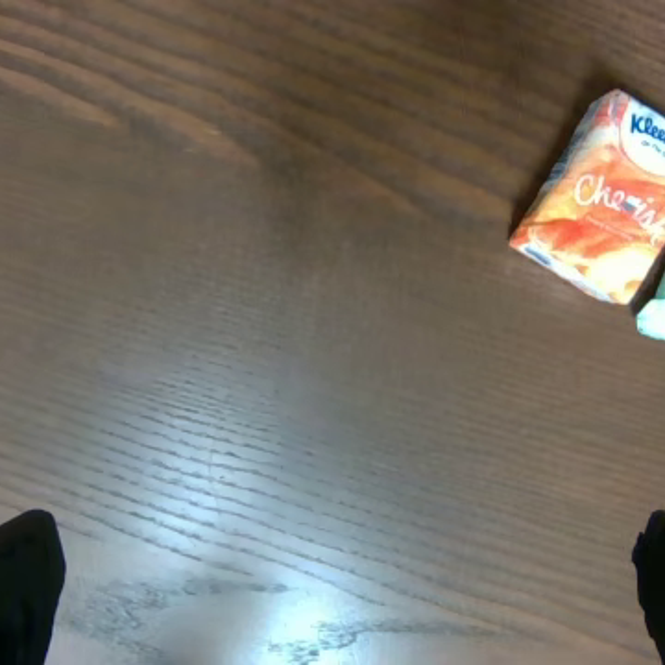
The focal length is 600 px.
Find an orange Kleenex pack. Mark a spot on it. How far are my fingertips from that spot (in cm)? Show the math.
Where the fingertips would meet: pixel (338, 546), depth ≈ 9.5 cm
Orange Kleenex pack: pixel (632, 169), depth ≈ 23.9 cm
Ahead = object depth − fingertip depth = 23.9 − 9.5 = 14.4 cm
Right of the fingertips ≈ 11.6 cm
Down from the fingertips ≈ -10.0 cm
Straight-line distance = √(ahead² + right² + down²) = √(14.4² + 11.6² + (-10.0)²) = 21.0 cm
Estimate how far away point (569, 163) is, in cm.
24.7
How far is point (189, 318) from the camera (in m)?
0.267
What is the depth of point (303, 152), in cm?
26.3
